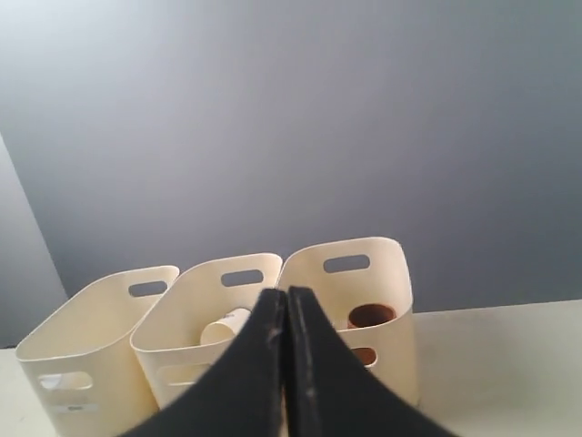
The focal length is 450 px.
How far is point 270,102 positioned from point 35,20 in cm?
57.0

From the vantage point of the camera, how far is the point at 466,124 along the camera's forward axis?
37.17 inches

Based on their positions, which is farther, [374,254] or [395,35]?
[395,35]

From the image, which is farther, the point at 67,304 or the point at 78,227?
the point at 78,227

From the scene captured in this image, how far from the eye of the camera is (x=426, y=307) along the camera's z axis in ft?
3.607

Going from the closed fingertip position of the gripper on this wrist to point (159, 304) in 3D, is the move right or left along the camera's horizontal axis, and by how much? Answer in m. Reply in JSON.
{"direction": "left", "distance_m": 0.191}

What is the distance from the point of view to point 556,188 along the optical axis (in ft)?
3.113

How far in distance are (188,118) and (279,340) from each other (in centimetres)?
101.7

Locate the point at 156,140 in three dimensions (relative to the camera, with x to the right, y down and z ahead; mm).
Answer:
(-322, -143, 1089)

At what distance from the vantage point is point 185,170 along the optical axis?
1.103 meters

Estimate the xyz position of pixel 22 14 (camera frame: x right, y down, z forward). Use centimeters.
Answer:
(-61.0, -42.3, 103.1)

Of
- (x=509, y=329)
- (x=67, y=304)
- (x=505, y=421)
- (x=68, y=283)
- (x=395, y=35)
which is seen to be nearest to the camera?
(x=505, y=421)

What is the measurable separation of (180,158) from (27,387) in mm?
560

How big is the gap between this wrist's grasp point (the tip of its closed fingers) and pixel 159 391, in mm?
517

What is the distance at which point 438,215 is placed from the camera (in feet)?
3.338

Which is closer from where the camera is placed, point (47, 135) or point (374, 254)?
point (374, 254)

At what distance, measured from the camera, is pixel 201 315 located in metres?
0.761

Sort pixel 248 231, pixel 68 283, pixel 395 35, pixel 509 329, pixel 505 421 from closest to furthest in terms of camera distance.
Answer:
1. pixel 505 421
2. pixel 509 329
3. pixel 395 35
4. pixel 248 231
5. pixel 68 283

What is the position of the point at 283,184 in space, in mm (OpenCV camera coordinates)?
(-15, -37, 1067)

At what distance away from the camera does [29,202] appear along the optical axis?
1.229 m

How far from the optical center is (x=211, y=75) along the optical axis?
1.009 metres

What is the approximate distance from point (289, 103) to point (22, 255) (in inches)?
36.98

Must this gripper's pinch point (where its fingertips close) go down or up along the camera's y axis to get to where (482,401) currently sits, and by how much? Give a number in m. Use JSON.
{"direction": "down", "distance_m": 0.211}

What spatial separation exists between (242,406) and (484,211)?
40.40 inches

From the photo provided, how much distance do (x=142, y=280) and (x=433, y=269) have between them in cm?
65.5

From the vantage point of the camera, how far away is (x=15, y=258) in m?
1.347

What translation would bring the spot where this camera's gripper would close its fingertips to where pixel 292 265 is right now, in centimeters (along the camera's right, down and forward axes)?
(0.5, 7.2, 58.8)
